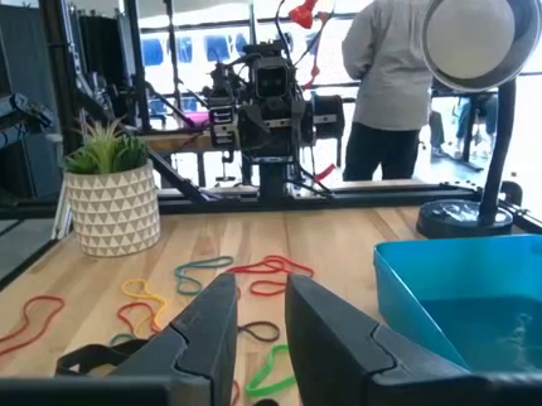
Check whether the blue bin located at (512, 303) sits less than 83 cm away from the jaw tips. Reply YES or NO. YES
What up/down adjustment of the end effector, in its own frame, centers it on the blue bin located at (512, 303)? down 17.0 cm
